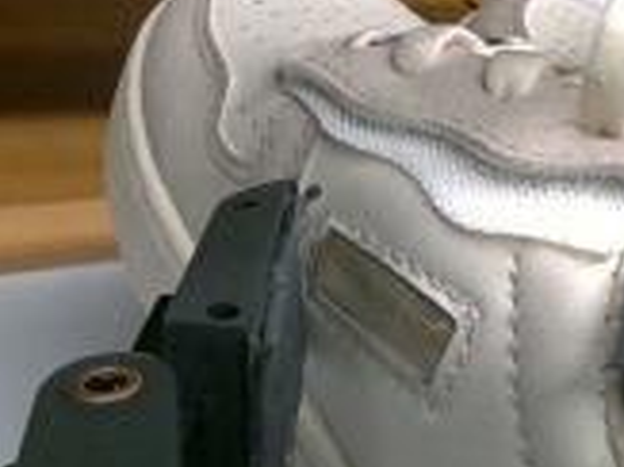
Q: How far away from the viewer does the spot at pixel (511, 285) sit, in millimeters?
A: About 85 millimeters
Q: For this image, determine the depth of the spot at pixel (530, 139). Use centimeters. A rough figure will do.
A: About 9 centimeters
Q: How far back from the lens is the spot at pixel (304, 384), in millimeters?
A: About 99 millimeters
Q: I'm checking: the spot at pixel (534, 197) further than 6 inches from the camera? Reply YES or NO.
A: NO
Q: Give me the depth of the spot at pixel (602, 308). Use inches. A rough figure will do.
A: About 3 inches
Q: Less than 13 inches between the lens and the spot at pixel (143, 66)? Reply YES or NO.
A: YES
